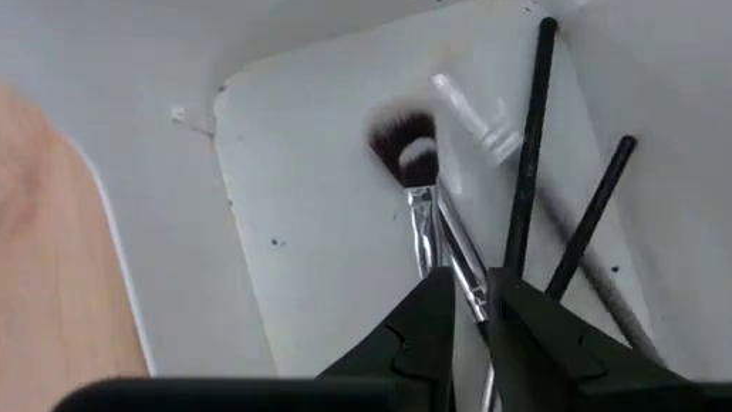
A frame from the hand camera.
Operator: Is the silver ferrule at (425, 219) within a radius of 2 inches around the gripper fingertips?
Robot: Yes
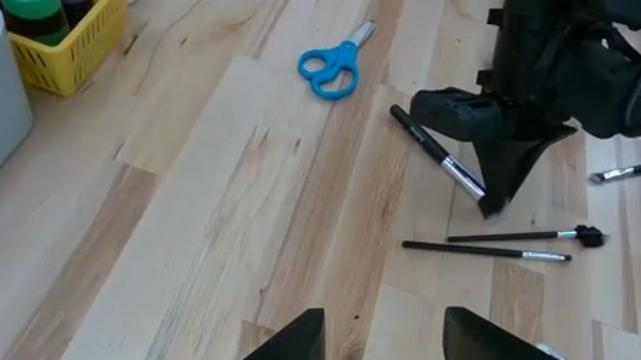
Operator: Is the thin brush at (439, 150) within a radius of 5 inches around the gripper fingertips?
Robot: No
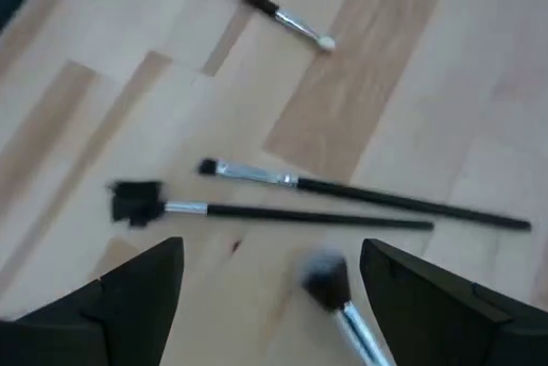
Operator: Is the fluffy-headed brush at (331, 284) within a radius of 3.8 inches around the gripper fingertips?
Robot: Yes
